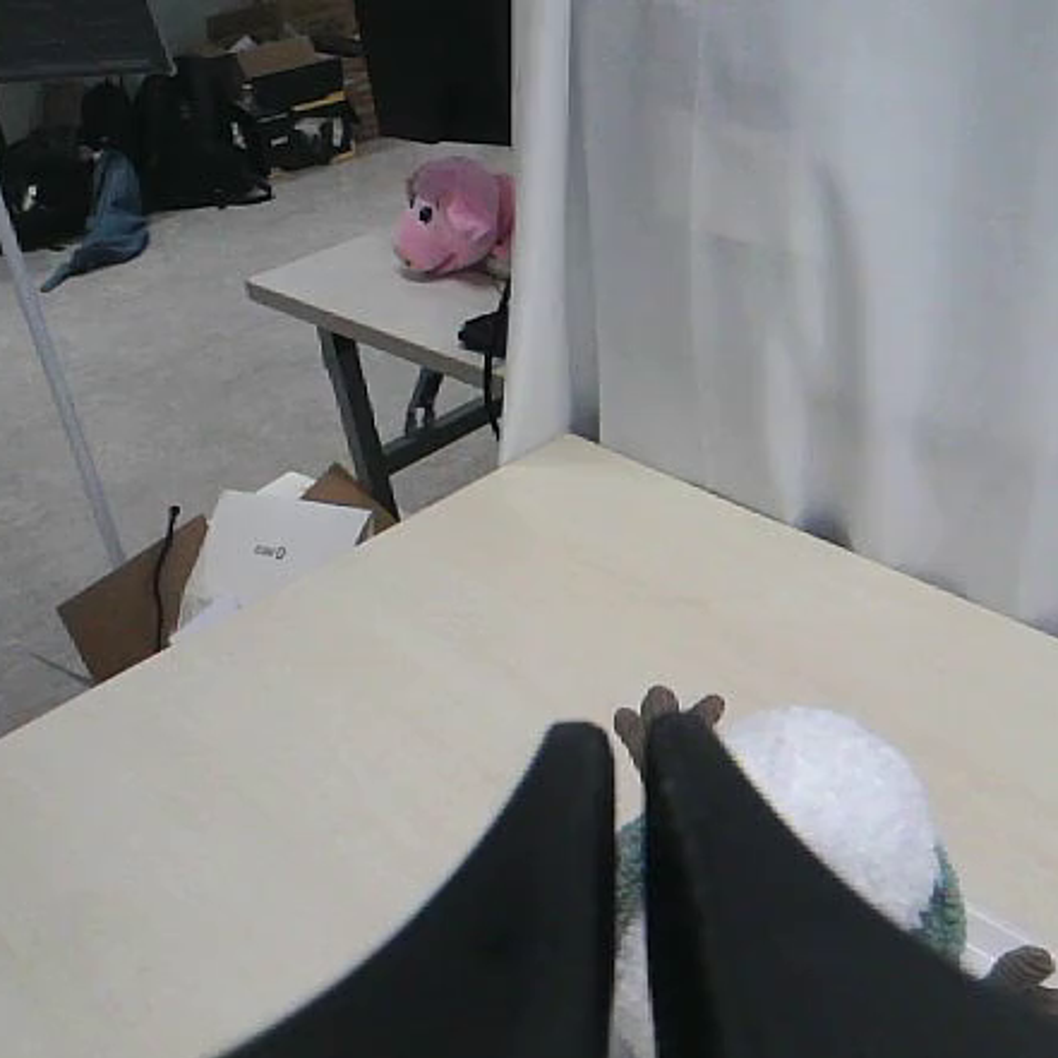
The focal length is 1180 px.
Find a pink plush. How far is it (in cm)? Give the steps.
Location: (457, 221)
Edge pixels: (446, 272), (469, 159)
Apparent size = √((469 - 446)² + (272 - 159)²) = 115 px
True size ≈ 11.9 cm
Depth = focal length × true size / apparent size = 1180 × 11.9 / 115 = 122.1 cm
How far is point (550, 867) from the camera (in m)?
0.086
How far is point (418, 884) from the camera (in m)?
0.622
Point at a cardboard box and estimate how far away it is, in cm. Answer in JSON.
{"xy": [111, 617], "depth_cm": 139.1}
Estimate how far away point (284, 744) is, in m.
0.715
